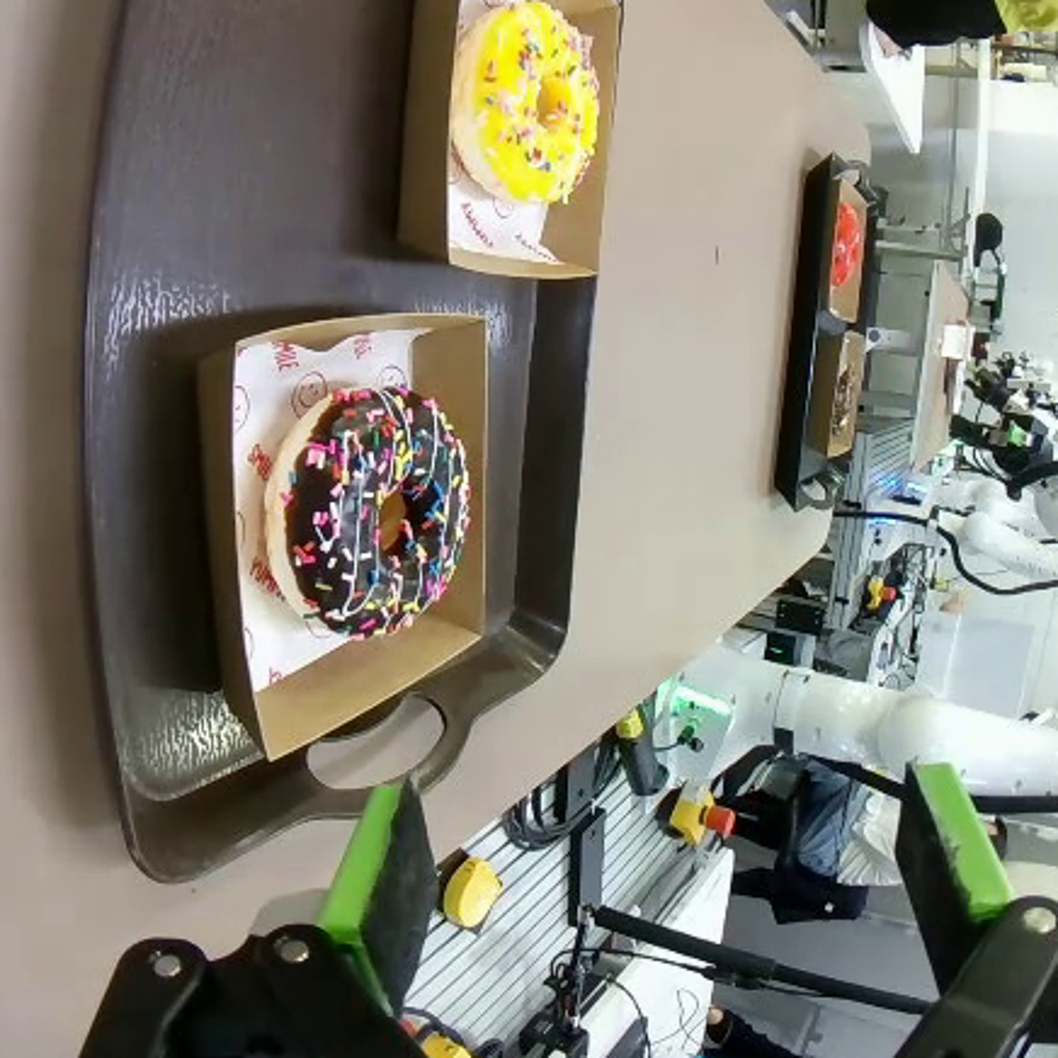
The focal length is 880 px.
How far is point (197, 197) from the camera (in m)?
0.247
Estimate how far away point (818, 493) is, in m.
1.074
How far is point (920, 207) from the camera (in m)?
4.299
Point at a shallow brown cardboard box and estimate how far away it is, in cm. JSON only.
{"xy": [321, 697], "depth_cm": 31.9}
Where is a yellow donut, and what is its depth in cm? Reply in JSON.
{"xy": [525, 83], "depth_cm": 33.1}
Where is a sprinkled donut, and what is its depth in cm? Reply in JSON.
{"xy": [357, 569], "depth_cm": 29.2}
